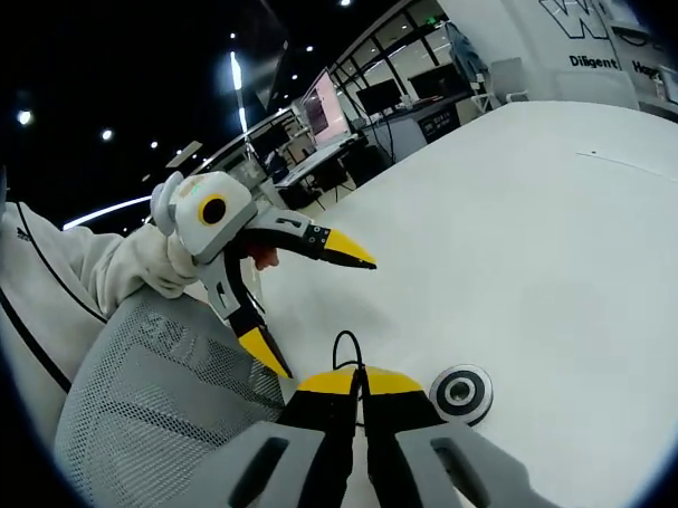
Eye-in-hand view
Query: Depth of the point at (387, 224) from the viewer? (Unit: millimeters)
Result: 367mm
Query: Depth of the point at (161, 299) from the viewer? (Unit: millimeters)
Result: 231mm
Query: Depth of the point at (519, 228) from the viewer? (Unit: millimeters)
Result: 205mm
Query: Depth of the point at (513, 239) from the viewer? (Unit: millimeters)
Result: 201mm
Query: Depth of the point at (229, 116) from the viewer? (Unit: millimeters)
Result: 3834mm
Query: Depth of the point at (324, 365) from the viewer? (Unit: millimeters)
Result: 214mm
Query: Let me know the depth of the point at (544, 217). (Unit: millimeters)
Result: 192mm
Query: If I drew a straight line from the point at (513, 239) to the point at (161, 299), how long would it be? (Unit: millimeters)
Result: 412mm
